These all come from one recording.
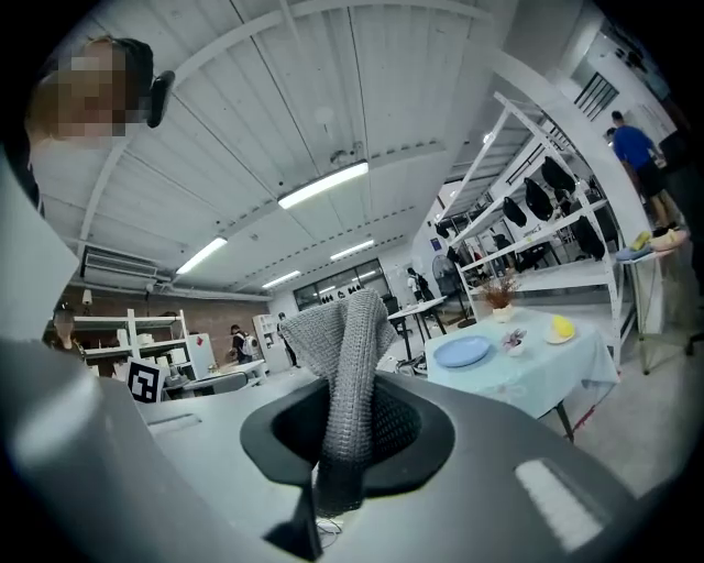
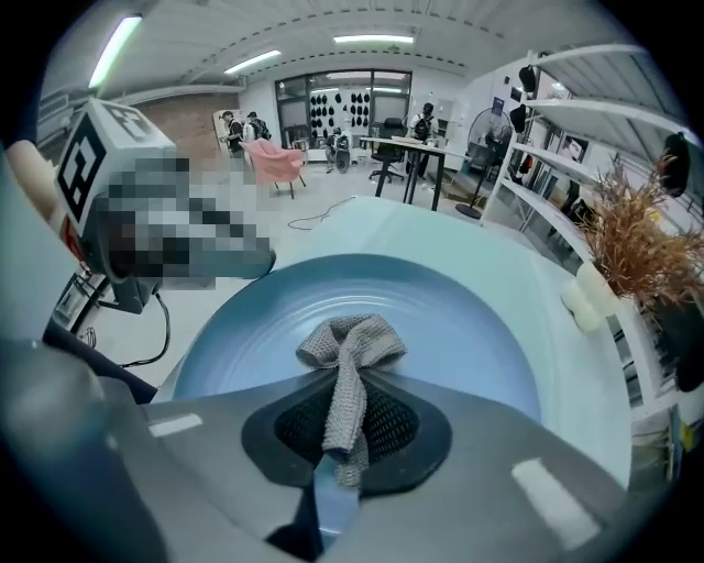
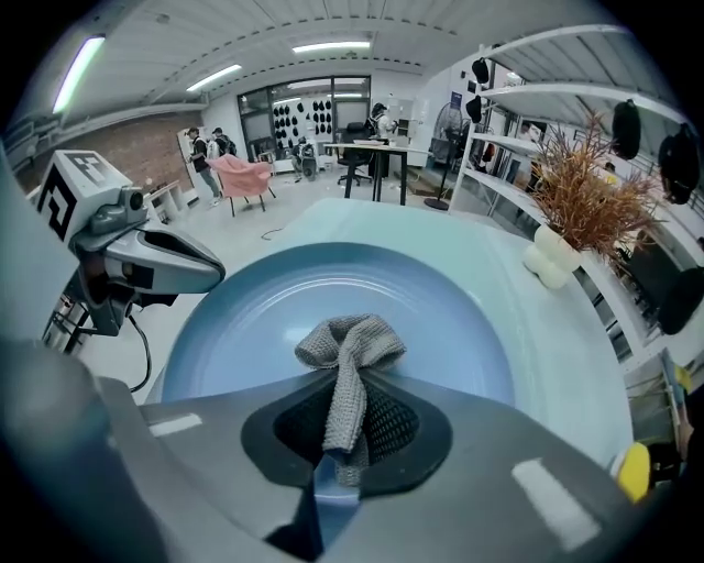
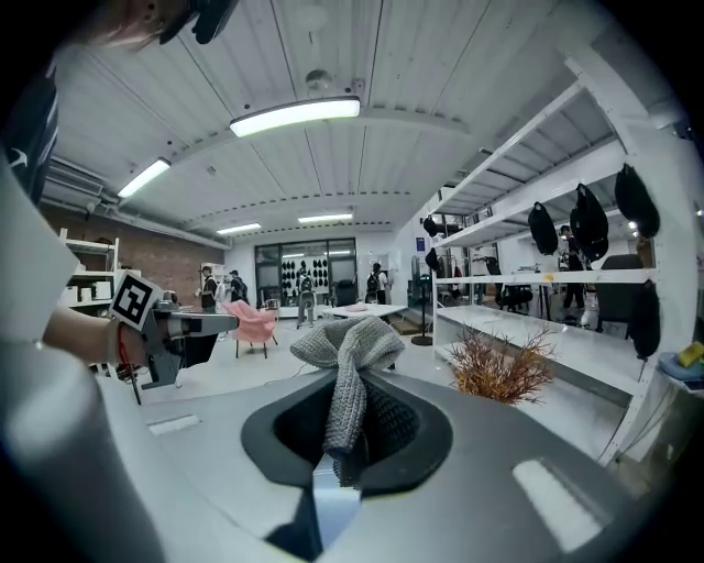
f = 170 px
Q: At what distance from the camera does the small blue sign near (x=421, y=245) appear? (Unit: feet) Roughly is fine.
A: 16 ft
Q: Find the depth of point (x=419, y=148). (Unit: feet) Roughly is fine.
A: 6 ft
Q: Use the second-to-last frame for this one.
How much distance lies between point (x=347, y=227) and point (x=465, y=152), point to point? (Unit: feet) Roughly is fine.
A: 6 ft
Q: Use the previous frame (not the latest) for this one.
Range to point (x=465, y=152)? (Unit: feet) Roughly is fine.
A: 4 ft
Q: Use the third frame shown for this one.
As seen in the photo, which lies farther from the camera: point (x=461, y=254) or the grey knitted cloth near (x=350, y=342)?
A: point (x=461, y=254)
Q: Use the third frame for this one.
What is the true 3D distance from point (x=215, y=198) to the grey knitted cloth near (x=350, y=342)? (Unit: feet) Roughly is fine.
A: 15 ft
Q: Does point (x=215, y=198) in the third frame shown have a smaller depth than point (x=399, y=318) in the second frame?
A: no
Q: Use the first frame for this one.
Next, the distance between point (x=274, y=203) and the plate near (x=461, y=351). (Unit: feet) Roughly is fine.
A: 9 ft
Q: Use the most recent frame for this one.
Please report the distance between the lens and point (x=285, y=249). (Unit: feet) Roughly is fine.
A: 15 ft
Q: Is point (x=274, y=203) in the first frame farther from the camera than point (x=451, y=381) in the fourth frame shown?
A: yes
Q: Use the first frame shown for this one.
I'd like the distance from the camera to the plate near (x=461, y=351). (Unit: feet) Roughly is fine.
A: 2 ft
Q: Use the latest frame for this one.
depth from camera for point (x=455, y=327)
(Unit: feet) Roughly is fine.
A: 7 ft
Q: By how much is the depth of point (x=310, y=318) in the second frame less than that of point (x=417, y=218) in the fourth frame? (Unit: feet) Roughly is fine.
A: 15 ft
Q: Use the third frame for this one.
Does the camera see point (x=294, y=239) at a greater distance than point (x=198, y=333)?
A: yes
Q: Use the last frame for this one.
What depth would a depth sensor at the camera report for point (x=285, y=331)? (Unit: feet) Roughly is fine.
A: 12 ft
